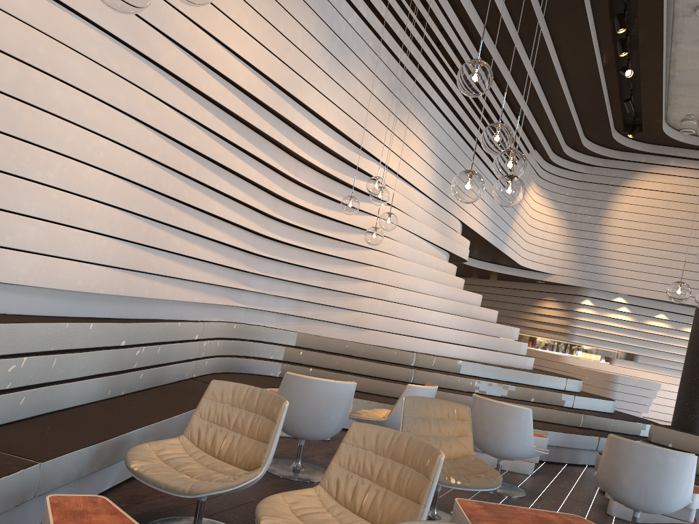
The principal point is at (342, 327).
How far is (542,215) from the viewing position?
13.5m

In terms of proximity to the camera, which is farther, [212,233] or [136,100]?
[212,233]

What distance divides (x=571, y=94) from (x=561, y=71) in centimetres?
107

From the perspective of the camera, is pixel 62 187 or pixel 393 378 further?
pixel 393 378

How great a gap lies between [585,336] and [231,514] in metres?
12.5

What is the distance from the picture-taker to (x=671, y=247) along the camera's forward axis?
43.0 ft

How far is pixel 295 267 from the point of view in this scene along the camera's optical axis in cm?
641

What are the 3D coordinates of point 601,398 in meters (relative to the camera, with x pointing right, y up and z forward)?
(3.33, -0.93, 7.76)

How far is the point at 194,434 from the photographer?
10.6 ft

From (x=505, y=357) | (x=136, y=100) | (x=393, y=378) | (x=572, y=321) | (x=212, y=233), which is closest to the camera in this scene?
(x=136, y=100)

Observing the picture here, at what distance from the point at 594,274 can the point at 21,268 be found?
12.7m

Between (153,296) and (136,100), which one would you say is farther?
(153,296)

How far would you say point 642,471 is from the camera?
4.03 metres

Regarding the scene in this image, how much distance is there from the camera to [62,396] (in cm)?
349

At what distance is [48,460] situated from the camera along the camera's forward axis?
8.85 ft

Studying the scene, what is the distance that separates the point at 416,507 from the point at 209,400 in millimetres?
1357

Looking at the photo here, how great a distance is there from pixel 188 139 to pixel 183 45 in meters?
0.59

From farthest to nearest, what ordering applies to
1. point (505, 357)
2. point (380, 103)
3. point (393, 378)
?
point (505, 357) > point (393, 378) > point (380, 103)

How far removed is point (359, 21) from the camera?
18.1ft

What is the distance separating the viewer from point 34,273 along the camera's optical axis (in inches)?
125

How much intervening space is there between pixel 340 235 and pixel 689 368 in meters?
3.73

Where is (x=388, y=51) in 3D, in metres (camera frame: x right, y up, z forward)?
(0.46, 2.80, 6.11)

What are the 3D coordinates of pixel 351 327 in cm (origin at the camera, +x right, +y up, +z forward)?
(11, -1, 689)
